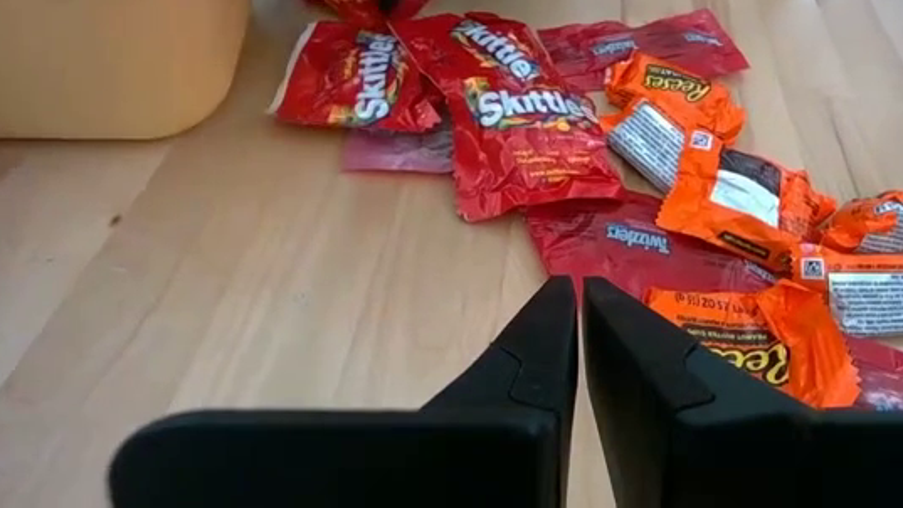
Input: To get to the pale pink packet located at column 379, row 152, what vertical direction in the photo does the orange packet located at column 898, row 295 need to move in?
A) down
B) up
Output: B)
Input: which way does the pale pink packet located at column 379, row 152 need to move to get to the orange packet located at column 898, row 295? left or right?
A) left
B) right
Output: B)
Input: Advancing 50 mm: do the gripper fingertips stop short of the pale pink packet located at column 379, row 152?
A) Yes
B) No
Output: A)
